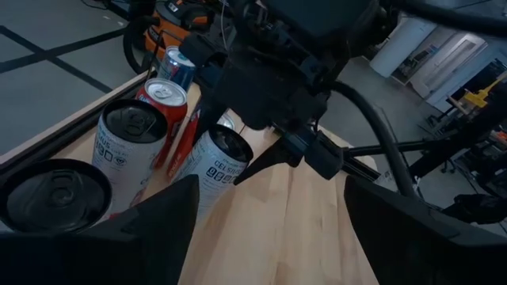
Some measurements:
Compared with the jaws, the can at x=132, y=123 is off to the left.
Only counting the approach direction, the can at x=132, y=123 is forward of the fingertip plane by 117 mm.
